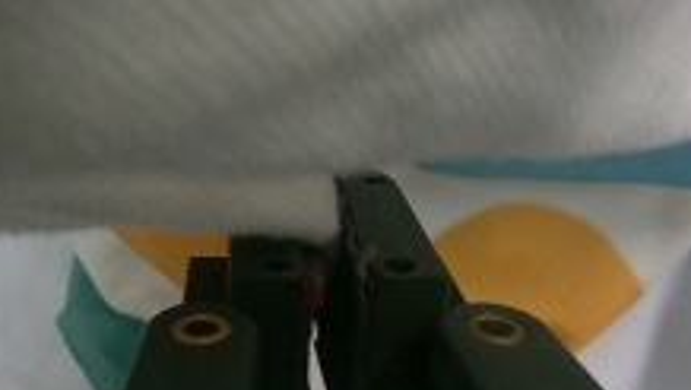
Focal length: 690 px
**Question:** What's the camera's distance to point (115,340) (cm)?
**Answer:** 18 centimeters

**Question:** Find the distance between point (540,271) and the camera. Answer in cm.
**Answer:** 16 centimeters

**Question:** Does the gap between the lens and point (613,363) exceed 9 centimeters?
**Answer:** Yes

**Question:** Say the depth of point (423,309). Answer in cm.
**Answer:** 8 centimeters

**Question:** Tell me the distance from the viewpoint to point (188,315). Answer in cm.
**Answer:** 7 centimeters

**Question:** How far from the camera would you say point (11,347) is (cm)?
**Answer:** 19 centimeters

**Question:** Camera distance of point (45,280) (cm)?
**Answer:** 20 centimeters

